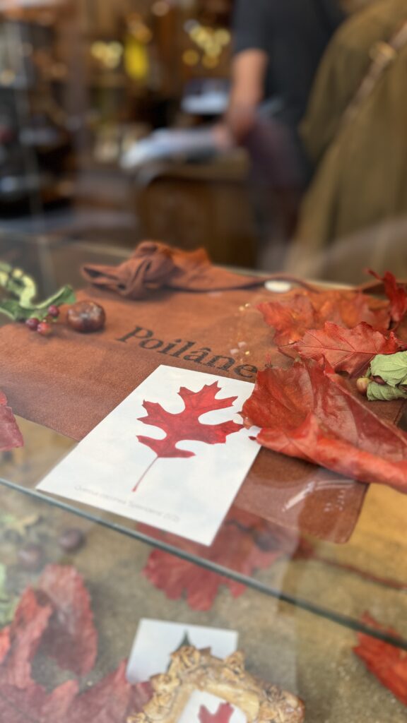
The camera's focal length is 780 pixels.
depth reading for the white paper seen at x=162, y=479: 41.4 cm.
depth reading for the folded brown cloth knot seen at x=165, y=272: 59.5 cm.
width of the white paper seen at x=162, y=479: 8.5 cm.
